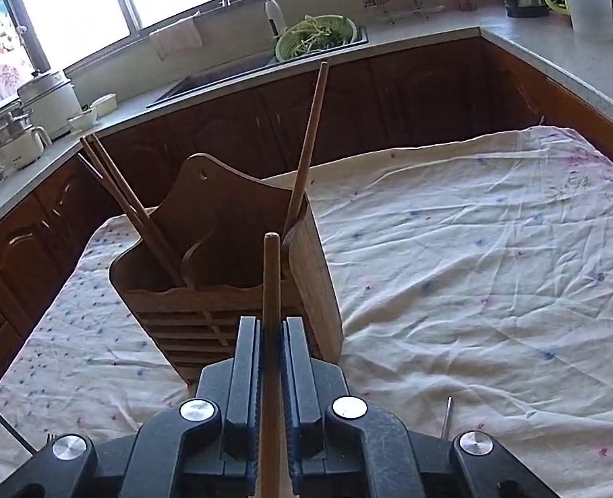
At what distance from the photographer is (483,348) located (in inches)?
11.92

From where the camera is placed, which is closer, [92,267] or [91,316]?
[91,316]

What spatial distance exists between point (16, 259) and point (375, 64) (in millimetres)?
1226

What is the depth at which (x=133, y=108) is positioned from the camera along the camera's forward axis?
58.88 inches

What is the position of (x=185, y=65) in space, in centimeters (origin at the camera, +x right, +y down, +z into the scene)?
(-54.1, -83.2, 169.8)

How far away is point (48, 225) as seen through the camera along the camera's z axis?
116.5 centimetres

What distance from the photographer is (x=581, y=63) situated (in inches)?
22.82

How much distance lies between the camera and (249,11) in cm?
152.7

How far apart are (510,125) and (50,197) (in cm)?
143.3

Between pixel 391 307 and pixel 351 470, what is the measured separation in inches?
12.19

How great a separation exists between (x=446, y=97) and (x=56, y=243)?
52.34 inches

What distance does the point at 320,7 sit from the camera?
1496mm

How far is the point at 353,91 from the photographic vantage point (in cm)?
119.3

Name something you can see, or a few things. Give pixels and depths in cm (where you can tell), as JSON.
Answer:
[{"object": "holder", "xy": [229, 271], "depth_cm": 30.7}, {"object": "wooden chopstick", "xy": [270, 366]}]

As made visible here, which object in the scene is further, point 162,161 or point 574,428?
point 162,161

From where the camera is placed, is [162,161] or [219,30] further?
[219,30]

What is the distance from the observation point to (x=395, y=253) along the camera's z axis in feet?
1.407

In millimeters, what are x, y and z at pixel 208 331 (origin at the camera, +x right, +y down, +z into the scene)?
(-72, 62, 301)
